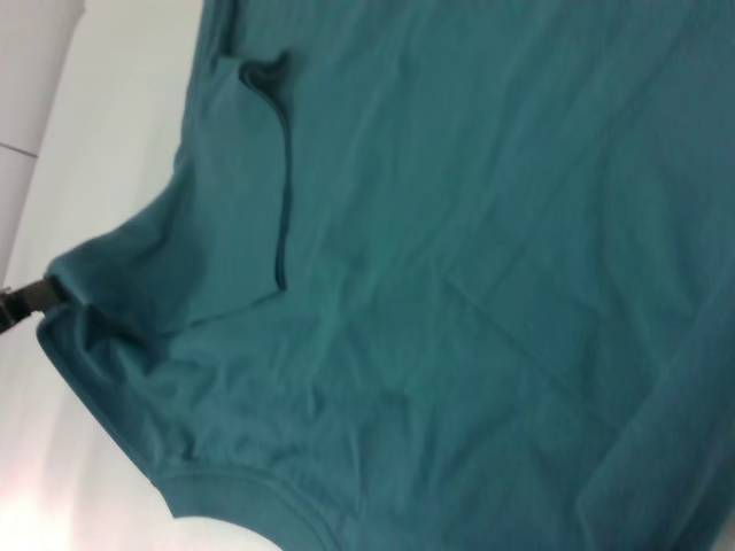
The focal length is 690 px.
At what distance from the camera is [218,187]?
0.455m

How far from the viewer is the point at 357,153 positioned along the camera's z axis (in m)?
0.357

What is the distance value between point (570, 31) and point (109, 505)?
421 mm

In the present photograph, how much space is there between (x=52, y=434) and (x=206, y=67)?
0.334 metres

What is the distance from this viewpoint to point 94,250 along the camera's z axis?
473 millimetres

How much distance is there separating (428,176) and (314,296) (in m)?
0.088

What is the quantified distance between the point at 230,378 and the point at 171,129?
10.18 inches

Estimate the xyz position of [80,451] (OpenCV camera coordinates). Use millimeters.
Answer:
(-226, 133, 541)

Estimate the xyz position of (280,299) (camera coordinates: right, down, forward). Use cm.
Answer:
(-5.0, 1.1, 37.5)

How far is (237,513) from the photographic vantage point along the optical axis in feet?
1.190

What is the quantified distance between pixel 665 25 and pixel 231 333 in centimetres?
26.9

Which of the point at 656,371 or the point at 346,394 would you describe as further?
the point at 346,394

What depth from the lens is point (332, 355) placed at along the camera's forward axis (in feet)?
1.086

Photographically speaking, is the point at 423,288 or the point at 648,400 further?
the point at 423,288

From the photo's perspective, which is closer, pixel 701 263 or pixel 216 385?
pixel 701 263

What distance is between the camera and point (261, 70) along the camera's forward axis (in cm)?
44.9

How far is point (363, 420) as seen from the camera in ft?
0.997

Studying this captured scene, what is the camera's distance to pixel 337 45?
39.7 centimetres

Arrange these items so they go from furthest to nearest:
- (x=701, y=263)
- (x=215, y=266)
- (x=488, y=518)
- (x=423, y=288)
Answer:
(x=215, y=266)
(x=423, y=288)
(x=488, y=518)
(x=701, y=263)

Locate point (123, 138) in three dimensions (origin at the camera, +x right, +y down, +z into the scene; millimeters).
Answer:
(-227, -127, 635)

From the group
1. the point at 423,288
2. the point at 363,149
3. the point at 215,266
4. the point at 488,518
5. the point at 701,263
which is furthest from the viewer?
the point at 215,266

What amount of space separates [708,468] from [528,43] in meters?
0.179

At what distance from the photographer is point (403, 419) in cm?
28.8
